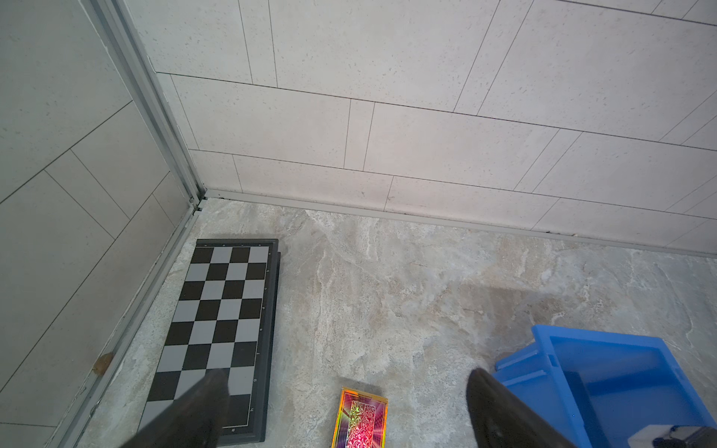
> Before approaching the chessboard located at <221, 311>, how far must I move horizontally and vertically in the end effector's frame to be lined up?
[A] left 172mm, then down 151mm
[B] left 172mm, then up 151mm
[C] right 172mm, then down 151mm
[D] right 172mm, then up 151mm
A
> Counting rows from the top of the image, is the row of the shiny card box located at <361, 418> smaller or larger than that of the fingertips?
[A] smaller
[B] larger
B
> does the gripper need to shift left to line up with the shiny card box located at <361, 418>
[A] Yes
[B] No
B
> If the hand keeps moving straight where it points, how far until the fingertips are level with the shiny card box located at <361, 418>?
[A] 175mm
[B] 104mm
B
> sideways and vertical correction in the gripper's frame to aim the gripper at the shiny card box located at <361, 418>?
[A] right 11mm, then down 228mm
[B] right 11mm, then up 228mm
A
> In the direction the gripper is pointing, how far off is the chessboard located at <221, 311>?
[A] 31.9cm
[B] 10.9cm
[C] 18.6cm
C
